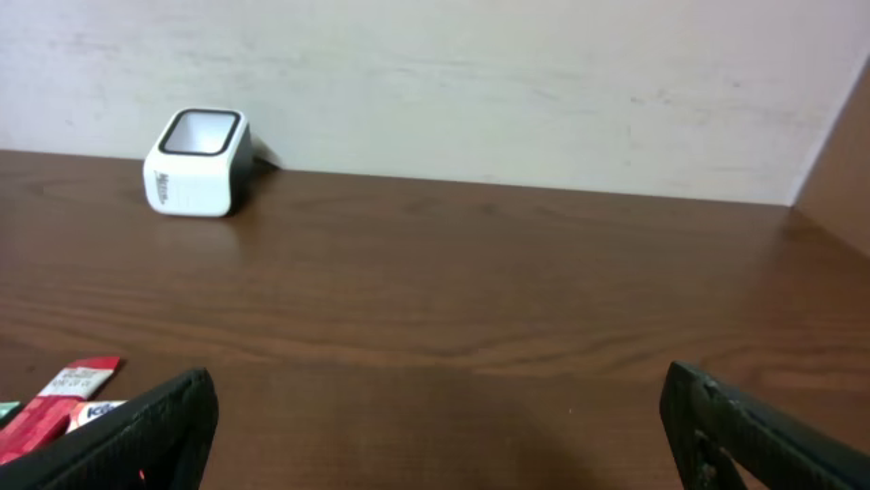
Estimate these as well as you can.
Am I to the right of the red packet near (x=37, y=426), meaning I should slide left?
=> Yes.
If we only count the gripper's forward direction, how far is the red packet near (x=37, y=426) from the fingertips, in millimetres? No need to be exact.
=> 108 mm.
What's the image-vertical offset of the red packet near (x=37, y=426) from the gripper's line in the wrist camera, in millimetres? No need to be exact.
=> 125 mm down.
